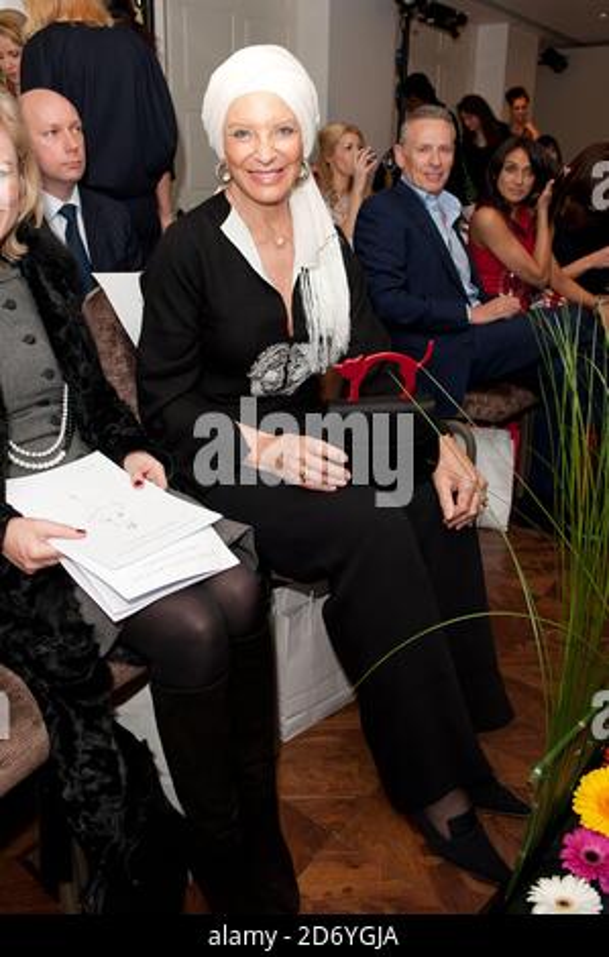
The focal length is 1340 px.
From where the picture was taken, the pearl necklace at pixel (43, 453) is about 2.03m away.
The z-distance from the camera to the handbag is 2.21m.
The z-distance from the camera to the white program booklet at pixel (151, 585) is 1.84m.
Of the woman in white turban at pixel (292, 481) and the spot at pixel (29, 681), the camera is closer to the spot at pixel (29, 681).
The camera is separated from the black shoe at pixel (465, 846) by 2.07m.
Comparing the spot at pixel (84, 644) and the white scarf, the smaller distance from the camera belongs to the spot at pixel (84, 644).
